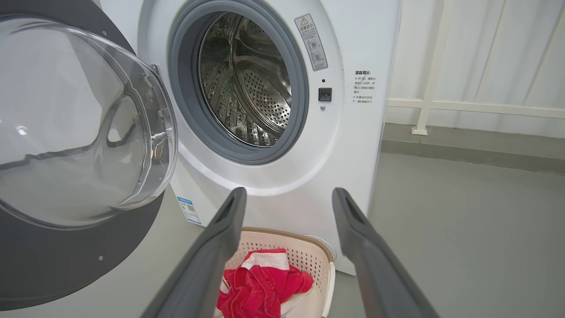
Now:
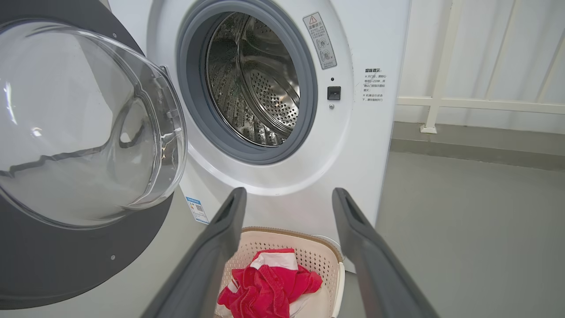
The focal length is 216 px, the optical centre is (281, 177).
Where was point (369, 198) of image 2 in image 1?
[361, 199]
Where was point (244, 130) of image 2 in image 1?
[237, 129]
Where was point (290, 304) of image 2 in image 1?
[281, 304]
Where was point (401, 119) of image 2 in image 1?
[393, 120]
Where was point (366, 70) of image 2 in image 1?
[356, 72]
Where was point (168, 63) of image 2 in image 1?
[160, 62]
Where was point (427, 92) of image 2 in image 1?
[419, 95]
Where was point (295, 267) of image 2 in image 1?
[287, 267]
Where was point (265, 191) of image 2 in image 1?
[258, 192]
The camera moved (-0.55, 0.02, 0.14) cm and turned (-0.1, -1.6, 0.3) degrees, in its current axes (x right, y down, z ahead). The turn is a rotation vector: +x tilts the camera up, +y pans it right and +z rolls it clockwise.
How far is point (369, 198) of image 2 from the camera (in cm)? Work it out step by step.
In image 1: (361, 199)
Lens distortion: small
Corrected for the turn = (361, 199) rotated by (0.1, 1.6, -0.3) degrees = (368, 198)
Parallax in x = 368 - 369 = -1 px, too small to triangulate
Depth ≈ 44.7 cm
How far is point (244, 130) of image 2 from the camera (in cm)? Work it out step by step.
In image 1: (237, 129)
Lens distortion: small
Corrected for the turn = (237, 129) rotated by (0.1, 1.6, -0.3) degrees = (243, 129)
Parallax in x = 243 - 244 = -1 px, too small to triangulate
Depth ≈ 66.0 cm
